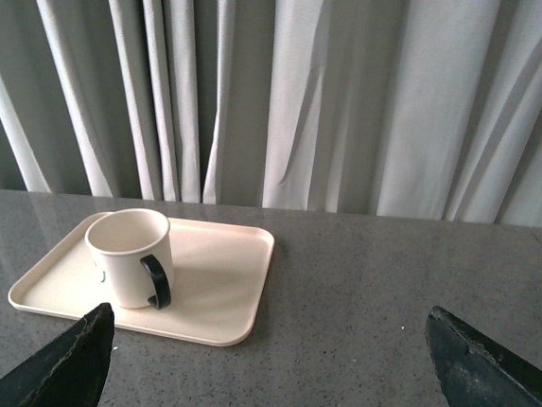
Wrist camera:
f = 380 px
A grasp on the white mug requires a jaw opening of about 3 in.
